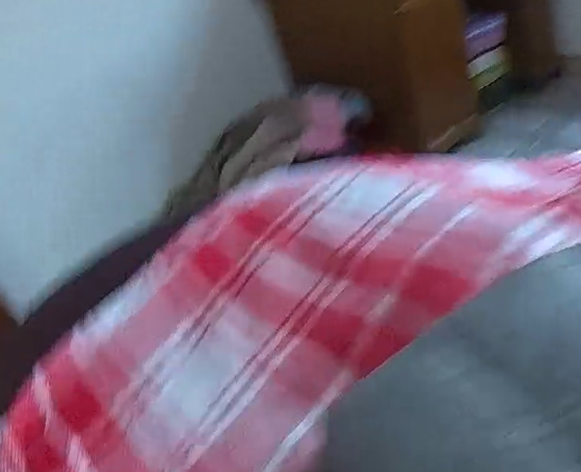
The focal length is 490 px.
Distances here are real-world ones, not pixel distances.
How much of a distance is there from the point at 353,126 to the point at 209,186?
47.8cm

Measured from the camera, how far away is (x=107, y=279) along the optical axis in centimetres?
48.0

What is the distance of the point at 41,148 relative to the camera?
1.270m

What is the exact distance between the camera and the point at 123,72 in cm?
138.9

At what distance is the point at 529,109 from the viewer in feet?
5.766

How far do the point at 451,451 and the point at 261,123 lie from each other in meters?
1.436

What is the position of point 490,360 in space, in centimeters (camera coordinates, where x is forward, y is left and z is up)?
(15.8, -7.0, -4.3)

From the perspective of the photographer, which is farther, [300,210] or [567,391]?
[300,210]

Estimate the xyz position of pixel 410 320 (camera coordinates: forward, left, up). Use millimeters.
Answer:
(239, -60, -42)

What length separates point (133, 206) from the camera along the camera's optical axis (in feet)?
4.957

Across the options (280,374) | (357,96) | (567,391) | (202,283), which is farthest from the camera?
(357,96)

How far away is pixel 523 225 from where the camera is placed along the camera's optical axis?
27.7 centimetres

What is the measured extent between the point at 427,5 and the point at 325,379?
1.411 meters

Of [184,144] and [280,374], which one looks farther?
[184,144]

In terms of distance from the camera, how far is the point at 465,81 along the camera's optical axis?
5.119 ft

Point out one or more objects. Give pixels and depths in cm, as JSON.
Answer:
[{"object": "wooden desk", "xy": [412, 33], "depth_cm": 135.3}, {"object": "bedspread", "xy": [237, 328], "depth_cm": 29.2}]

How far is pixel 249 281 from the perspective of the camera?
1.053 ft

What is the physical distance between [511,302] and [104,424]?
0.236m
